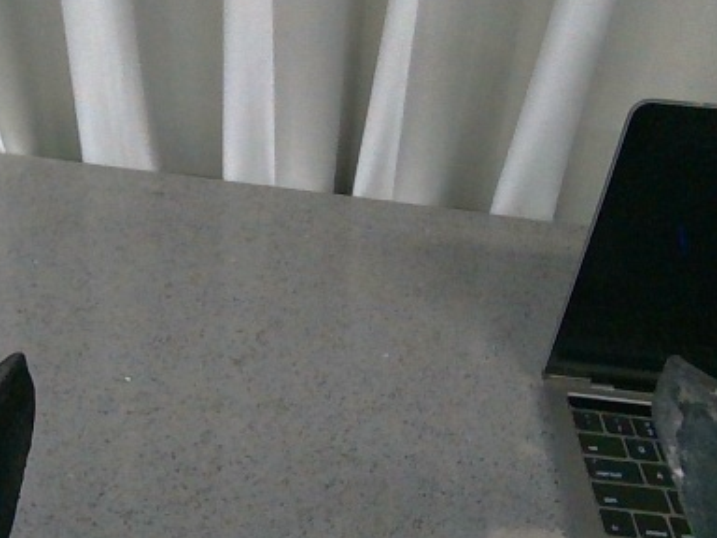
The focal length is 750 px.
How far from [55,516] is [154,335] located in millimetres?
155

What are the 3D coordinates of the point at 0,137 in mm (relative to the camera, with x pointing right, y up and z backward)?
(-350, 129, -688)

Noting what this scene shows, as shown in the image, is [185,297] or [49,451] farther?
[185,297]

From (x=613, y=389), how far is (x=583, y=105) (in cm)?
24.7

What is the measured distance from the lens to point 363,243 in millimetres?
641

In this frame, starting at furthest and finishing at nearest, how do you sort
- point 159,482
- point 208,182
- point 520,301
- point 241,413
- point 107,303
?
point 208,182, point 520,301, point 107,303, point 241,413, point 159,482

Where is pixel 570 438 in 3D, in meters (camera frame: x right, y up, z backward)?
(0.127, -0.102, -0.476)

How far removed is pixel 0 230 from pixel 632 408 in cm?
49.8

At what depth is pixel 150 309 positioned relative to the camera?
1.757ft

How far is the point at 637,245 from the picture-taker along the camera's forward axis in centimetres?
45.4

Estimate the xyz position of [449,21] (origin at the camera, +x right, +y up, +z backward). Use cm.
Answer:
(7.1, 19.8, -59.7)

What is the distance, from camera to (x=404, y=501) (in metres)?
0.426

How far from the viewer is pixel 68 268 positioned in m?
0.564

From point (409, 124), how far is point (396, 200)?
0.275ft

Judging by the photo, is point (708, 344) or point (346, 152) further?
point (346, 152)

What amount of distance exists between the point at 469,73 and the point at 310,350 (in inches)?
11.38

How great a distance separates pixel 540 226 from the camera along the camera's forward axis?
2.290 ft

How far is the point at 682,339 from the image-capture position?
499mm

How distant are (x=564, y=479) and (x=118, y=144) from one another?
48.5 cm

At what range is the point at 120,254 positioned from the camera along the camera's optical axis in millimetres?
586

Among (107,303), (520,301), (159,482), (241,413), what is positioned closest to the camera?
(159,482)

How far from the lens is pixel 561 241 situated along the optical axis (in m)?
0.681
